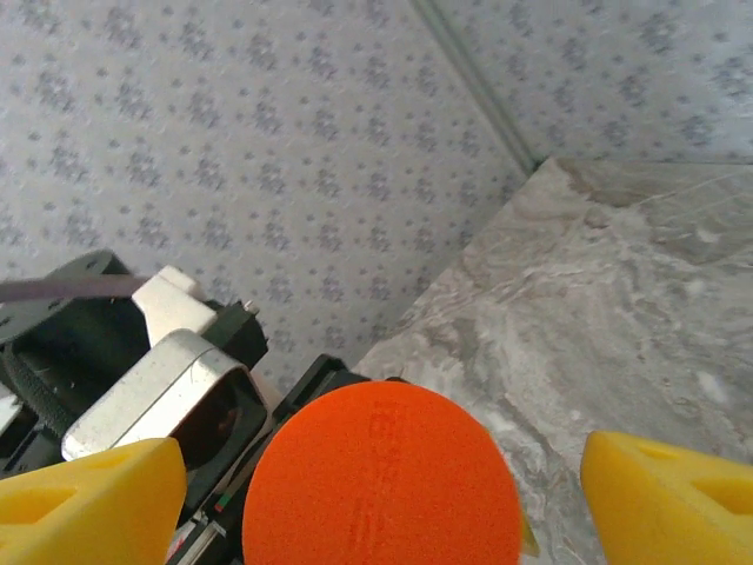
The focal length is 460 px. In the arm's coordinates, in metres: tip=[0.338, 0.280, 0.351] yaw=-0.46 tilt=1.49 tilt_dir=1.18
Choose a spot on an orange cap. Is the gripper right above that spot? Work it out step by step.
Orange cap: pixel (382, 476)
Going straight down, the gripper lands at: (383, 457)
Error right in the image ≈ 0.002 m
Error up in the image ≈ -0.007 m
Image right, in the arm's axes = (cos(yaw), sin(yaw)) = (cos(-0.46), sin(-0.46)) = (0.896, -0.444)
Image up, in the arm's axes = (-sin(yaw), cos(yaw)) = (0.444, 0.896)
Move = error right × image right + error up × image up = 0.002 × (0.896, -0.444) + (-0.007) × (0.444, 0.896) = (-0.001, -0.007) m
New position = tip + move = (0.338, 0.280) + (-0.001, -0.007) = (0.337, 0.273) m
Length of the move = √((-0.001)² + (-0.007)²) = 0.007 m
Lined up (within 0.02 m)? 0.007 < 0.02, so yes
